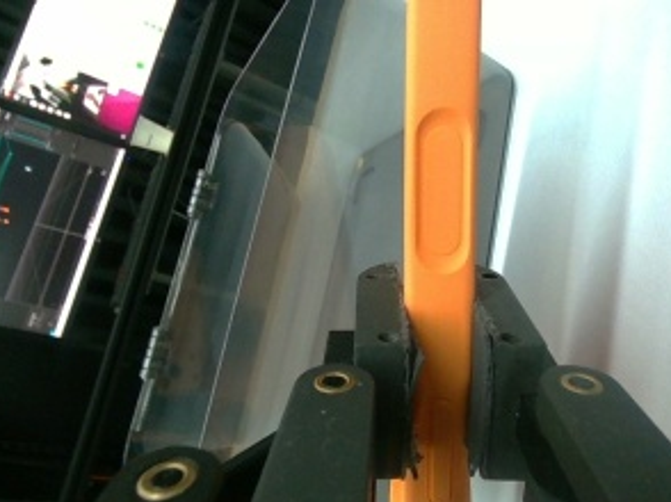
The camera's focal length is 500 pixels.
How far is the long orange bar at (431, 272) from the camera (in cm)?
8.7
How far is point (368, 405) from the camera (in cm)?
6.7
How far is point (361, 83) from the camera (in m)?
0.283
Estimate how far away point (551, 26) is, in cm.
21.7
